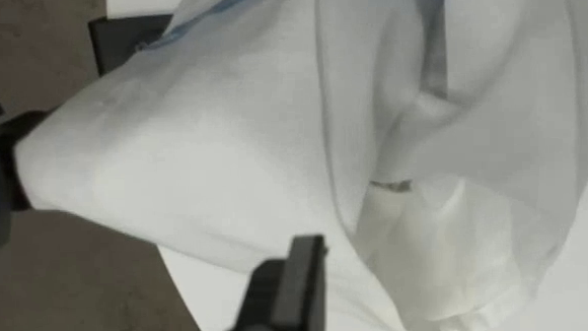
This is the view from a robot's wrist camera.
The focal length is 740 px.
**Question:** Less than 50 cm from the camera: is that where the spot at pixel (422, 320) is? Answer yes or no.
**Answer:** Yes.

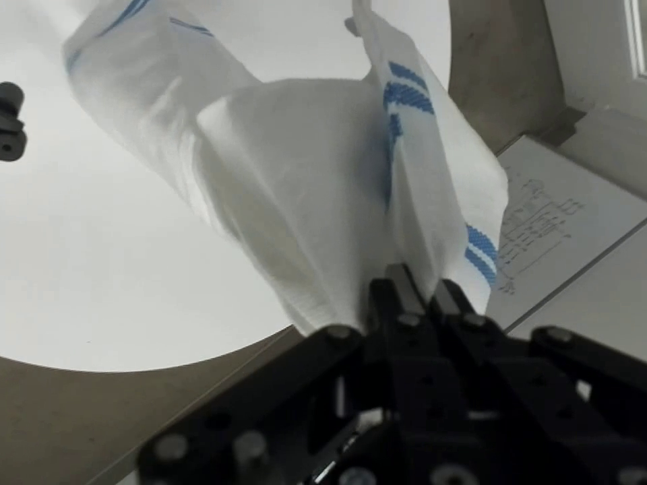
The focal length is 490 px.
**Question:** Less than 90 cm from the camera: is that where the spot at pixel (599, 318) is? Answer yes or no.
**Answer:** No.

